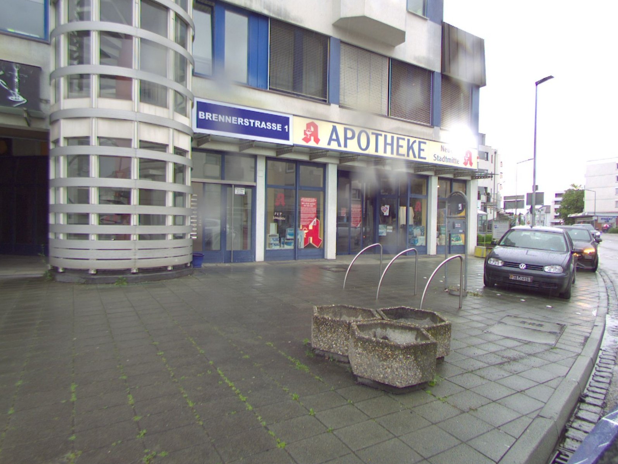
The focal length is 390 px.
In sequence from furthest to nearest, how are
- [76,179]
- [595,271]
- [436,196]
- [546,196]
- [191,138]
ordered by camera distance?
[546,196], [436,196], [595,271], [191,138], [76,179]

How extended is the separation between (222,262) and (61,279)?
412 cm

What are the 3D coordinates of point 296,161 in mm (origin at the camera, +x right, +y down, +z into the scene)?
(-381, -2116, 11957)

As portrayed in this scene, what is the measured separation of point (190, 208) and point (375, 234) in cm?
822

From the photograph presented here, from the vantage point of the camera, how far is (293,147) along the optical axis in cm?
1058

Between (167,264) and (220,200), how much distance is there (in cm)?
324

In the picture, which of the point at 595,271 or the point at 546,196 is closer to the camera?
the point at 595,271

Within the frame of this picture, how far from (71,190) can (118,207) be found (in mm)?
2283

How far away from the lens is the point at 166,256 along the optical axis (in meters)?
7.92

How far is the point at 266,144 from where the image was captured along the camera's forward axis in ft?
36.7

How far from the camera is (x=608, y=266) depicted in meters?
13.8

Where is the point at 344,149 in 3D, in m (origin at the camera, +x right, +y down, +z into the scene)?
(1.14, -2.57, 12.46)

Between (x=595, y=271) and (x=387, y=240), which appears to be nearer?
(x=595, y=271)

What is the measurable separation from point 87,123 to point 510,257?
8.89m

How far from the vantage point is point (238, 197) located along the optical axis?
12583 millimetres

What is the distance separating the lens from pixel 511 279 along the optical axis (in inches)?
323

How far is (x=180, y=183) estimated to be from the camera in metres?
8.12

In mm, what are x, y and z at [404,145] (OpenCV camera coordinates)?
(3462, -2995, 13952)

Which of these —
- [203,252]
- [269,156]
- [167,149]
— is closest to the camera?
[167,149]

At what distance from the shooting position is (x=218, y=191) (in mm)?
10677

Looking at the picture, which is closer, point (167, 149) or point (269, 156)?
point (167, 149)

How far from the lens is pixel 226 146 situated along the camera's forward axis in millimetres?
10596

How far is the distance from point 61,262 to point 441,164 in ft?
43.1
